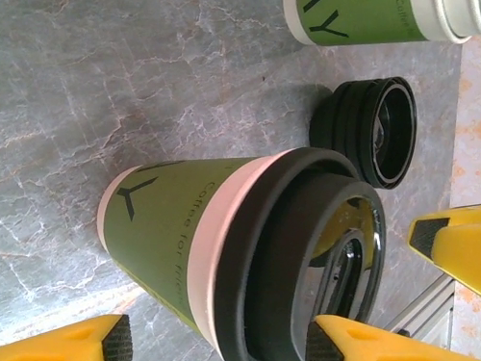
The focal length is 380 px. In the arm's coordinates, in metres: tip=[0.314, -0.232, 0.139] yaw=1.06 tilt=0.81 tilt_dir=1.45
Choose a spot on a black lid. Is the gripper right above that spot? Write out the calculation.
Black lid: at (295, 258)
Spot straight below the gripper: (39, 234)
Gap right in the image ≈ 0.029 m
Gap up in the image ≈ 0.012 m (measured in the arm's xy plane; from this camera angle, the point appears below the landing spot)
Image right, in the arm's axes = (cos(yaw), sin(yaw)) = (cos(1.06), sin(1.06)) = (0.489, 0.872)
Image up, in the arm's axes = (-sin(yaw), cos(yaw)) = (-0.872, 0.489)
Move = gap right * image right + gap up * image up = 0.029 * (0.489, 0.872) + 0.012 * (-0.872, 0.489) = (0.004, 0.031) m
New position = tip + move = (0.314, -0.232) + (0.004, 0.031) = (0.318, -0.201) m
Length of the move = sqrt(0.004^2 + 0.031^2) = 0.031 m
Lined up (within 0.02 m)? 0.031 >= 0.02, so no
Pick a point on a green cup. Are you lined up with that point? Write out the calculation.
Green cup: at (170, 239)
Spot straight below the gripper: (39, 234)
Gap right in the image ≈ 0.019 m
Gap up in the image ≈ 0.009 m
Image right, in the arm's axes = (cos(yaw), sin(yaw)) = (cos(1.06), sin(1.06)) = (0.489, 0.872)
Image up, in the arm's axes = (-sin(yaw), cos(yaw)) = (-0.872, 0.489)
Move = gap right * image right + gap up * image up = 0.019 * (0.489, 0.872) + 0.009 * (-0.872, 0.489) = (0.001, 0.021) m
New position = tip + move = (0.314, -0.232) + (0.001, 0.021) = (0.315, -0.211) m
Length of the move = sqrt(0.001^2 + 0.021^2) = 0.021 m
Lined up (within 0.02 m)? 0.021 >= 0.02, so no
